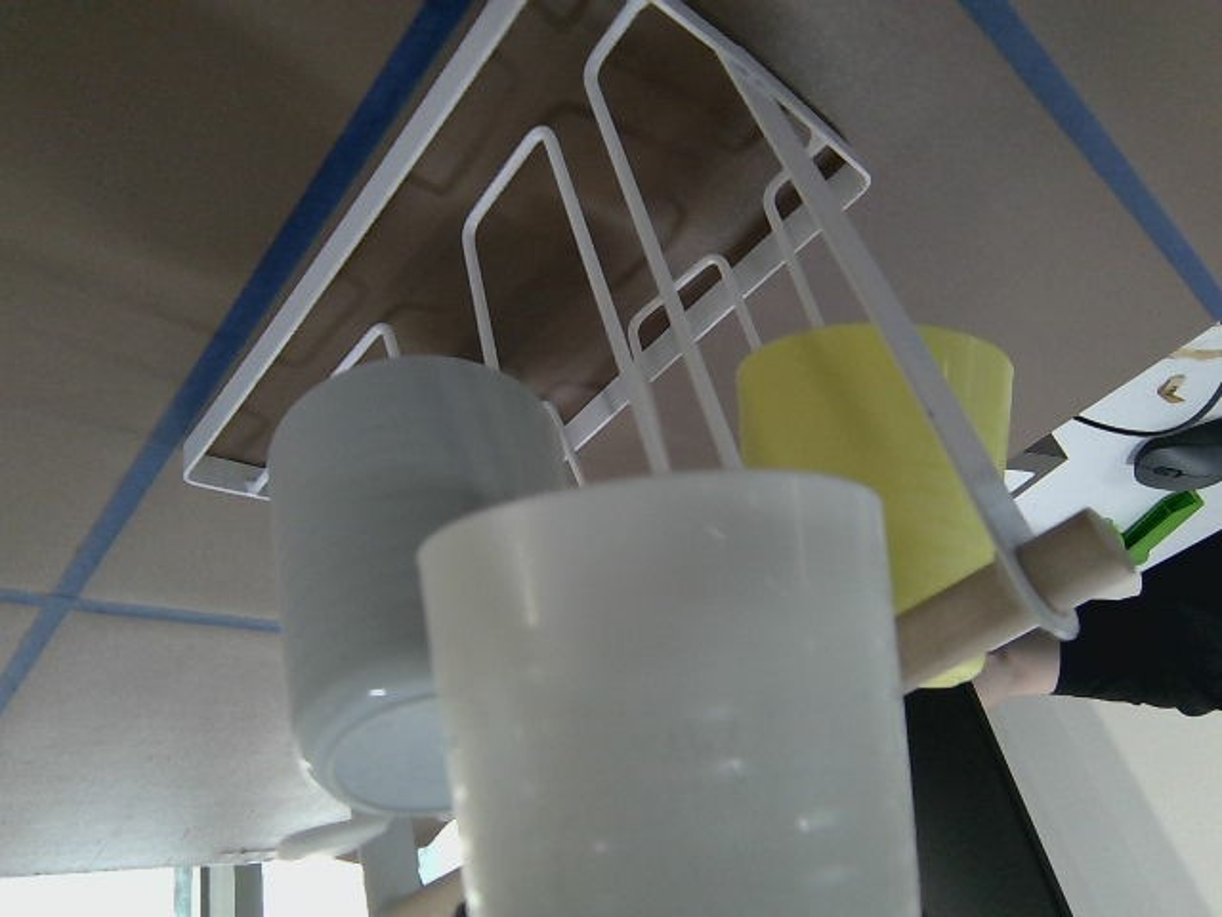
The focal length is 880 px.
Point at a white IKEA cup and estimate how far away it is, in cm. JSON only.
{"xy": [669, 669], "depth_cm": 10.4}
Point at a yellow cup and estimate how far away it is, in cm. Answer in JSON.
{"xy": [829, 405], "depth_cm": 22.1}
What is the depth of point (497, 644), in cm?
11.5
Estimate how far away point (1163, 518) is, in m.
0.894
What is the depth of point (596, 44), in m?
0.234
